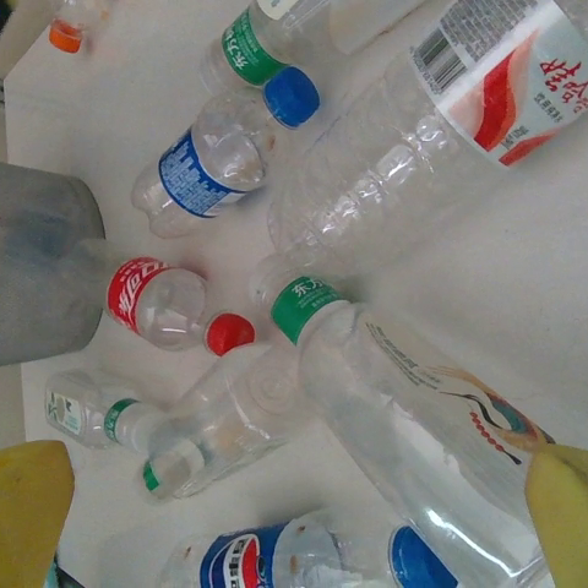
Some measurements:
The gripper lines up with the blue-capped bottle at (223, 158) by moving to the left.
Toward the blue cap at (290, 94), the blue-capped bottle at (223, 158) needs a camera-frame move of 4 centimeters to the right, 3 centimeters up and 2 centimeters back.
